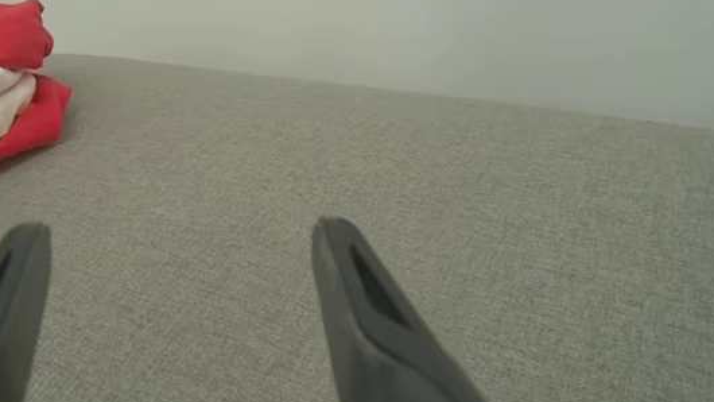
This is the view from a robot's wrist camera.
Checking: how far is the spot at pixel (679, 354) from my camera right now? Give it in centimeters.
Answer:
21.9 cm
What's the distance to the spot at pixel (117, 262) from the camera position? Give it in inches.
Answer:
10.5 in
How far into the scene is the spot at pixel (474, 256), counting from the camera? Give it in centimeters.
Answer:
26.1 cm
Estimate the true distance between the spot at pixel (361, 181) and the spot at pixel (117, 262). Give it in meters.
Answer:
0.116 m
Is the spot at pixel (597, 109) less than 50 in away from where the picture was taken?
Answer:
yes
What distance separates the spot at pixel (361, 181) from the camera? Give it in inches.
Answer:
12.2 in
